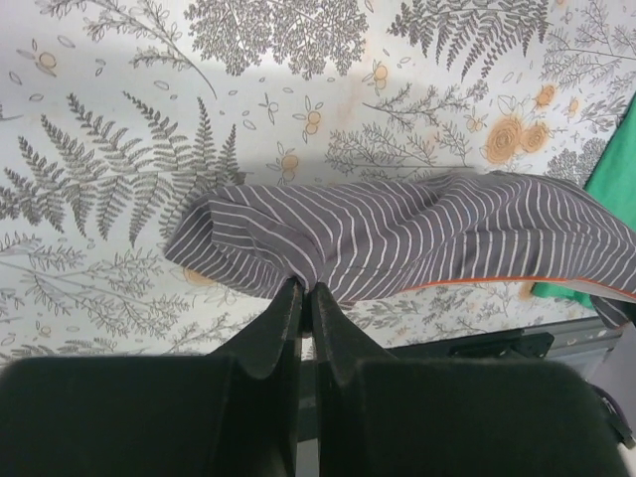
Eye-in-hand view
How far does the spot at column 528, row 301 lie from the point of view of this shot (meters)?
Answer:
around 0.501 meters
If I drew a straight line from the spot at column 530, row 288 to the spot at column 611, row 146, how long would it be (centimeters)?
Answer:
around 18.5 centimeters
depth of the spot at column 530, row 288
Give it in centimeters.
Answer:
around 49.0 centimeters
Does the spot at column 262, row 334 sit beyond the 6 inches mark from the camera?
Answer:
nope
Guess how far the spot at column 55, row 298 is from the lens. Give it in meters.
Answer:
around 0.266 meters
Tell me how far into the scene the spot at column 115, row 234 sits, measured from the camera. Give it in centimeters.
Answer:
around 26.3 centimeters
